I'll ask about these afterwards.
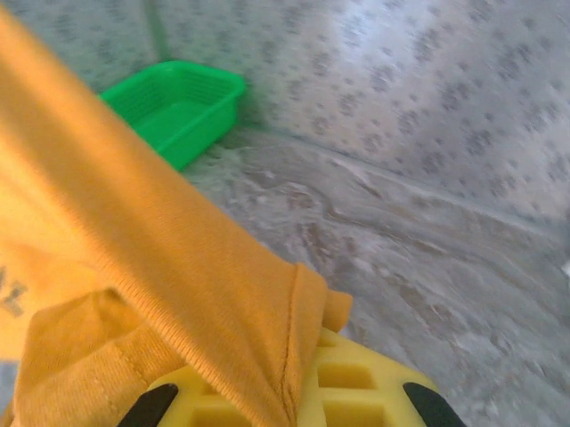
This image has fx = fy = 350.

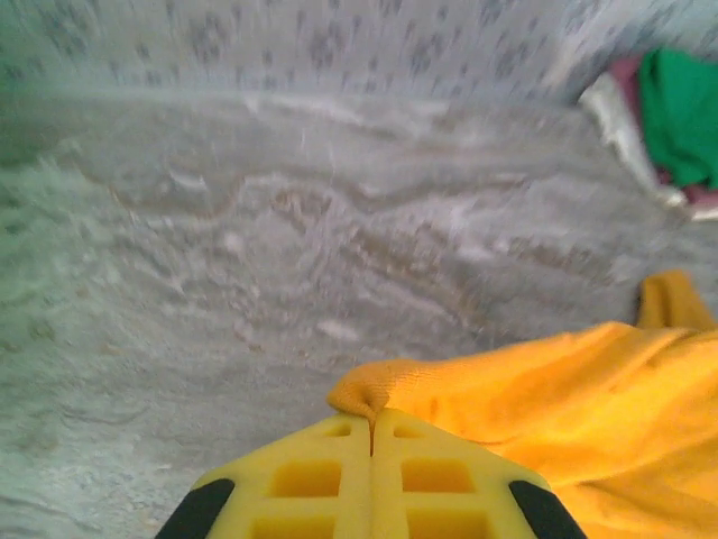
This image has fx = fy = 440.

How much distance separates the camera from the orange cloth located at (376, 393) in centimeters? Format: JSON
{"value_cm": 9.2}
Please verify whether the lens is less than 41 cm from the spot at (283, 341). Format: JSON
{"value": true}
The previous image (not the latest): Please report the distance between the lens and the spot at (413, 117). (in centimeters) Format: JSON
{"value_cm": 58.2}
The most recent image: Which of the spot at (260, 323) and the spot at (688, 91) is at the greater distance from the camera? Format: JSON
{"value": "spot at (688, 91)"}
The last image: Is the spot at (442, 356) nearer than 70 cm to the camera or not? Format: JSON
{"value": true}
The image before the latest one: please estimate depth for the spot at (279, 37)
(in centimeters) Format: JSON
{"value_cm": 63.2}
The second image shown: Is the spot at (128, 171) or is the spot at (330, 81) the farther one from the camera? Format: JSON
{"value": "spot at (330, 81)"}
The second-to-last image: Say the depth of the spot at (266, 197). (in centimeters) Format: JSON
{"value_cm": 63.3}
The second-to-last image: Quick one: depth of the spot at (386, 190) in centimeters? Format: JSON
{"value_cm": 62.5}
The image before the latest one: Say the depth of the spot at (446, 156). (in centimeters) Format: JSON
{"value_cm": 59.2}
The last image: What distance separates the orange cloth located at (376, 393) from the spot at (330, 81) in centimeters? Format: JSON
{"value_cm": 45.4}
